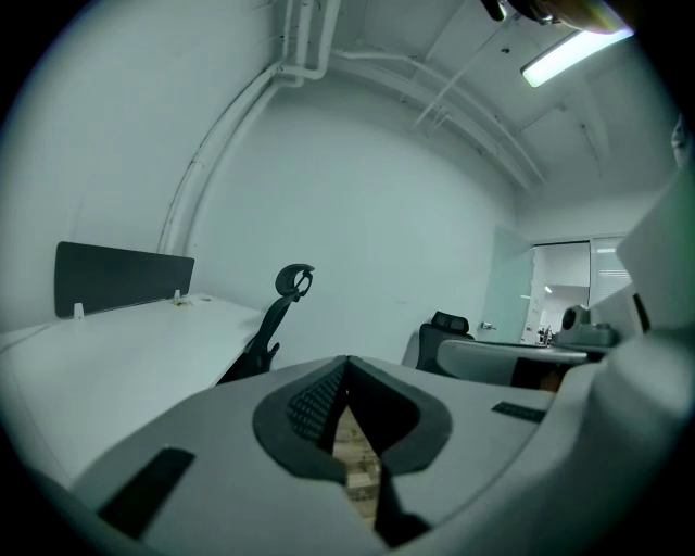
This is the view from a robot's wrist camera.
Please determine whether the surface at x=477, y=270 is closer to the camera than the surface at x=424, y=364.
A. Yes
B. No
B
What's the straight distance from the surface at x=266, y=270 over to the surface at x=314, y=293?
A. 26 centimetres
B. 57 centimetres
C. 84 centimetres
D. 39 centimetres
D
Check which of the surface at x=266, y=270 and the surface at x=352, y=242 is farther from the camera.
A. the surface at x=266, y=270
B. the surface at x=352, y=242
B
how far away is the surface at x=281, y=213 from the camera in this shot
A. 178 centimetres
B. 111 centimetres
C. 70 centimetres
B
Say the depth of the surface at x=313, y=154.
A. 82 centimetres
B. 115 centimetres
B
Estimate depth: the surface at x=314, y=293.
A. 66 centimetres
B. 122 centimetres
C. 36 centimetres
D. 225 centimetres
B
